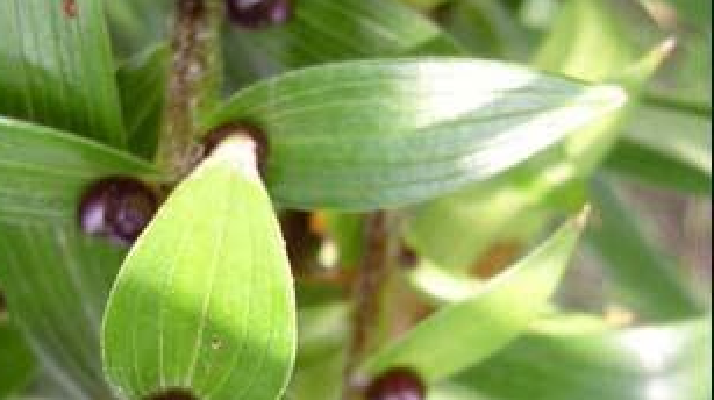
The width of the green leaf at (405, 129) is 0.013m.
